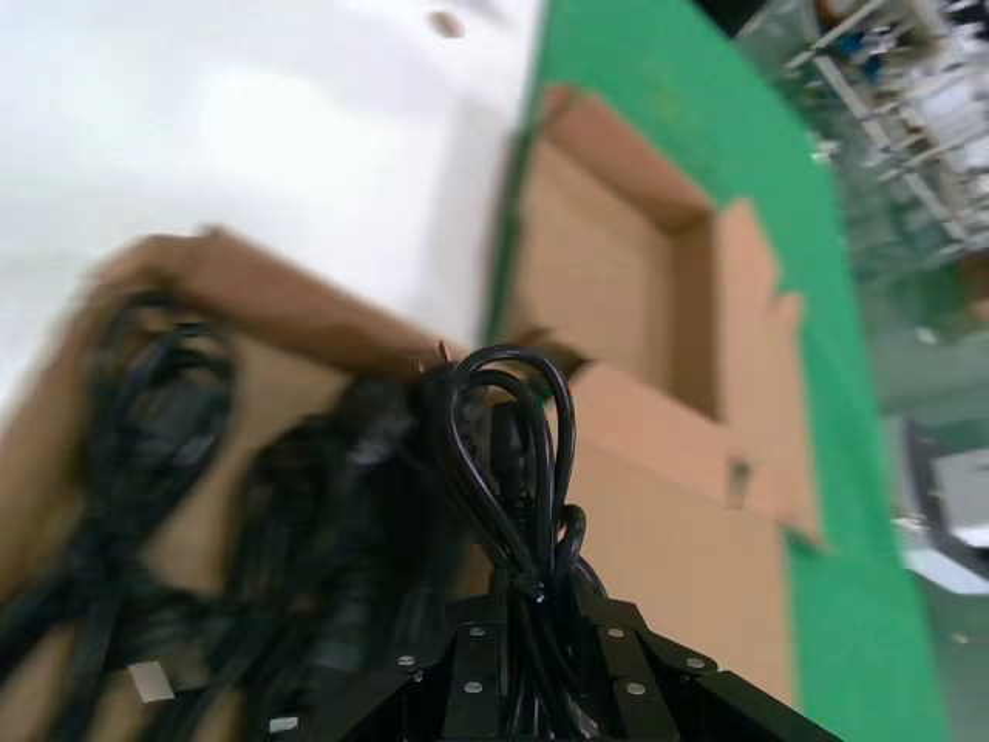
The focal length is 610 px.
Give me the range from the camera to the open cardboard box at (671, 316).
0.552 metres.
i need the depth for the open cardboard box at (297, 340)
0.312 metres.
